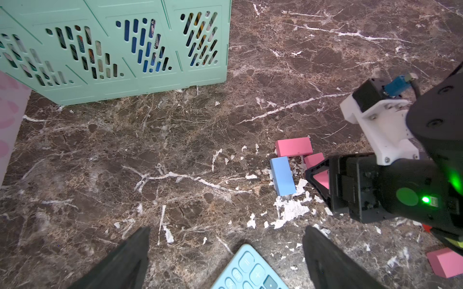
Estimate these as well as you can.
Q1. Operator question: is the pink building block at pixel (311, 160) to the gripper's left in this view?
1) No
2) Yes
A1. 1) No

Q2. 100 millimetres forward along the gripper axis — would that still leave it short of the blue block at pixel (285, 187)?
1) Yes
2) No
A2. 1) Yes

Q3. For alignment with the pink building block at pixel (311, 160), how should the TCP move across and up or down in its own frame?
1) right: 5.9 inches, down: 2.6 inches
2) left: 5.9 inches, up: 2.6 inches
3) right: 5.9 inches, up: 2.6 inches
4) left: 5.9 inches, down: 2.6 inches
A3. 1) right: 5.9 inches, down: 2.6 inches

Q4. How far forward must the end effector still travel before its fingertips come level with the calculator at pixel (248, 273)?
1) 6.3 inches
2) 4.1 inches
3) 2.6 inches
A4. 3) 2.6 inches

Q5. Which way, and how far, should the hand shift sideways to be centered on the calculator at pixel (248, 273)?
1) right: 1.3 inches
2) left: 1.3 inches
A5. 1) right: 1.3 inches

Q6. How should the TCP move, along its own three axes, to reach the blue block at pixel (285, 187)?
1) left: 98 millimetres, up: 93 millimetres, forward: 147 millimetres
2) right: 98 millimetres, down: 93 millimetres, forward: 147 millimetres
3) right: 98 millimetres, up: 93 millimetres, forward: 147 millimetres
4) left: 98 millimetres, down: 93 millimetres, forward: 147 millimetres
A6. 2) right: 98 millimetres, down: 93 millimetres, forward: 147 millimetres

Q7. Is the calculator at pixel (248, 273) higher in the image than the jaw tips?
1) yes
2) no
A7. 2) no

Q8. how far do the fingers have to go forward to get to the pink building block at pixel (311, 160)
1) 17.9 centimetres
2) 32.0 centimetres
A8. 1) 17.9 centimetres

